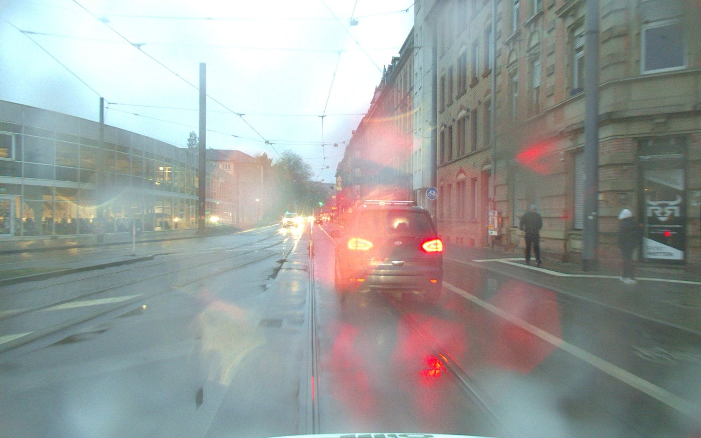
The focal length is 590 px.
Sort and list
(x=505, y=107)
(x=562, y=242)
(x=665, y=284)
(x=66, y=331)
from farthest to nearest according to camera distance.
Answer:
(x=505, y=107) > (x=562, y=242) > (x=665, y=284) > (x=66, y=331)

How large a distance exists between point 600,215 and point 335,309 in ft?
31.4

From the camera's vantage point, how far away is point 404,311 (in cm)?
962

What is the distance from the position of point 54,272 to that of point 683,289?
14.8m

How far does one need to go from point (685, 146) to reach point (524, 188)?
833 centimetres

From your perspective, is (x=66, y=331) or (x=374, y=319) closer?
(x=66, y=331)

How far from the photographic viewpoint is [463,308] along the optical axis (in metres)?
9.58

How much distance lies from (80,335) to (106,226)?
2834 centimetres

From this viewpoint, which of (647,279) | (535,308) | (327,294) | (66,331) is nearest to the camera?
(66,331)

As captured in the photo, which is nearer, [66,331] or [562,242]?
[66,331]

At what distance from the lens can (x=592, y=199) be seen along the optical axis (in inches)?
604

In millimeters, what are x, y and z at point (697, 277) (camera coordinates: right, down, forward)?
(8229, 1428, 14200)

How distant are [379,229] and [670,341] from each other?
4.44 m

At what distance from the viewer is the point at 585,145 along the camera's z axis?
17.5 meters

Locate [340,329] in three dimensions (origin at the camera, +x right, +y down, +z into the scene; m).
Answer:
(-0.25, 1.72, 9.34)

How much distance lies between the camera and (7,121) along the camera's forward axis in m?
31.7

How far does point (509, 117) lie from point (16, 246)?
86.8 ft

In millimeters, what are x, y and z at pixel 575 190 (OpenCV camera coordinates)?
(6756, -734, 18164)

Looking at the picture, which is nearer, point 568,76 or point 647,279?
point 647,279

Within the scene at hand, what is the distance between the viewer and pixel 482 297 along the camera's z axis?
37.9 ft

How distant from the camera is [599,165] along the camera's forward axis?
52.8 feet

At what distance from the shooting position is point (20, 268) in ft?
50.0

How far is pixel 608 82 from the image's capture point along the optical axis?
16038mm
